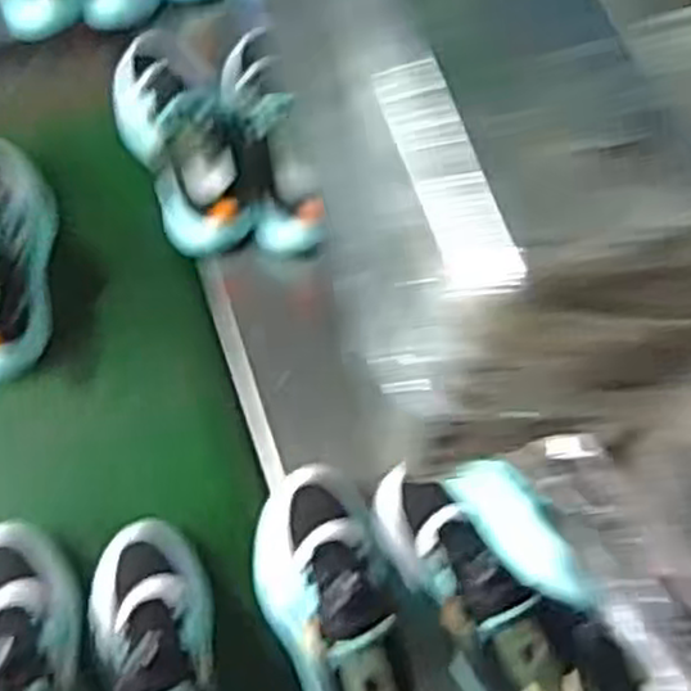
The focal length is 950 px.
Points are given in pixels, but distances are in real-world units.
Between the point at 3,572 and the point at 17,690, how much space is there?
124 millimetres

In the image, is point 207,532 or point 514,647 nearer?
point 514,647

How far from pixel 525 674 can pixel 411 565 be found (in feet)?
0.368

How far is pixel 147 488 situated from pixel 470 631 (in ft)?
0.987

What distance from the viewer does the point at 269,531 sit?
72.4 cm

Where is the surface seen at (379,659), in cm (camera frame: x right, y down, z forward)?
(2.2, 20.3, 62.2)

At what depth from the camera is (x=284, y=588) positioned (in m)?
0.692

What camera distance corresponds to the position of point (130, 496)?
0.789m

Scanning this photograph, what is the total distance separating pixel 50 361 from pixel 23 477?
0.103 meters

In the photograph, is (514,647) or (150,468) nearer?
(514,647)

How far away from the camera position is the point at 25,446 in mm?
791

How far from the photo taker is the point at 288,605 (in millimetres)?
685

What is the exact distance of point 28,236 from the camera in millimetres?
824

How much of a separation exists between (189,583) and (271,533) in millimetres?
71

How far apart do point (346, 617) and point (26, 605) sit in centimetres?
24.2

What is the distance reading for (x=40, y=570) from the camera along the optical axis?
710 mm

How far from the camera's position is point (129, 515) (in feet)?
2.571

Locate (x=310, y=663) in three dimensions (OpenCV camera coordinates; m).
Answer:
(-0.025, 0.219, 0.663)

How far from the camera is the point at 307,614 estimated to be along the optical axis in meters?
0.659

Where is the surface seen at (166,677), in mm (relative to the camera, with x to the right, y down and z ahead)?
(-118, 217, 626)
